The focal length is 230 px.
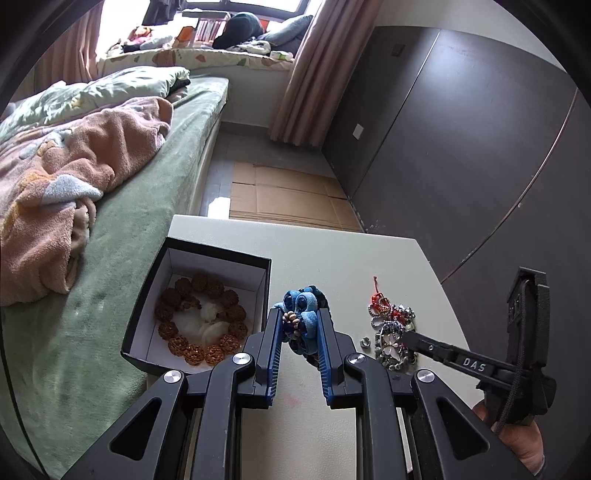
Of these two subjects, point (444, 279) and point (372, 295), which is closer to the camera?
point (372, 295)

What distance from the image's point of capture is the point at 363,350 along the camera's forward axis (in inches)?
9.43

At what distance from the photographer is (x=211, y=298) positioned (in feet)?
0.690

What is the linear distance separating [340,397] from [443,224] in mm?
825

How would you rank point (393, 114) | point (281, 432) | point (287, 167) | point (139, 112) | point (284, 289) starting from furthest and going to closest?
point (287, 167) → point (393, 114) → point (139, 112) → point (284, 289) → point (281, 432)

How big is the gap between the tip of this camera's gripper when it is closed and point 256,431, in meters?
0.124

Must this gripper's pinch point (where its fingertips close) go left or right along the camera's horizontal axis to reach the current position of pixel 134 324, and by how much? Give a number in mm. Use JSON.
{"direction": "left", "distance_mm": 120}

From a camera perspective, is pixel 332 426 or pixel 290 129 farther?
pixel 290 129

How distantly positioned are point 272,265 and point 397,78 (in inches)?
48.41

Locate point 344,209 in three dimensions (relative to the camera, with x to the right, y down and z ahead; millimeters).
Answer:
(261, -264, 1229)

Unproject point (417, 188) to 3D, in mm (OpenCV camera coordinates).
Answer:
(493, -281, 805)

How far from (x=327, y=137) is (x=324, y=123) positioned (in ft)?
0.514

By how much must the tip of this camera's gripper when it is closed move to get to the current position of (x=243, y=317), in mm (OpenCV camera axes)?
(-50, 22, 76)

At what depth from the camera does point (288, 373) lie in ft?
0.652

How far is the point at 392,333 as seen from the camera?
25.6 cm

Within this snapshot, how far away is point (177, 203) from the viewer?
33.3 cm

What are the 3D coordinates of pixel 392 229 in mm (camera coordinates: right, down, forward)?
(427, -122, 957)

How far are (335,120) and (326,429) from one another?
1782 millimetres

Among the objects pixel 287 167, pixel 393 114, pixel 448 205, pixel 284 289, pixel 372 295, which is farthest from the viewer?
pixel 287 167

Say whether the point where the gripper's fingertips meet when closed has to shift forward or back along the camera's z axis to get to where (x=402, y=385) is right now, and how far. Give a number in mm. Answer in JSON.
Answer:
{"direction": "back", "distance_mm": 68}

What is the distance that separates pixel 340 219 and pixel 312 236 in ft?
2.837

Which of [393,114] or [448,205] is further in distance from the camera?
[393,114]

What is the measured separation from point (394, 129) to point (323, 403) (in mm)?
1148

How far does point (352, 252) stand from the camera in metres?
0.338

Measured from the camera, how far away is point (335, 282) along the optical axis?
292 mm

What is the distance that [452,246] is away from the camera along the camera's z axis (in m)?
0.648

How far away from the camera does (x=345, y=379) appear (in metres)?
0.070
